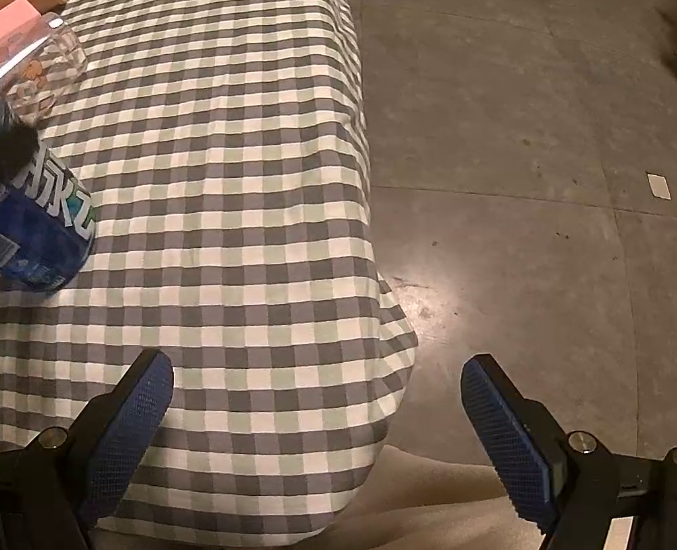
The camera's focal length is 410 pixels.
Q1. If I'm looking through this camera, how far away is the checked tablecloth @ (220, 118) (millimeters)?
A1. Close to 209 millimeters.

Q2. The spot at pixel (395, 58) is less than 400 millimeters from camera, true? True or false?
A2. False

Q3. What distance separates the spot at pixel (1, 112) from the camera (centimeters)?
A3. Depth: 10.5 centimeters.

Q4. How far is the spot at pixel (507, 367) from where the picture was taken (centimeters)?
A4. I'd estimate 67.8 centimeters.

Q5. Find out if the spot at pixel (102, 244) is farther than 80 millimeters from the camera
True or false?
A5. True

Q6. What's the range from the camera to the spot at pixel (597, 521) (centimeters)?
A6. That's 5.1 centimeters.

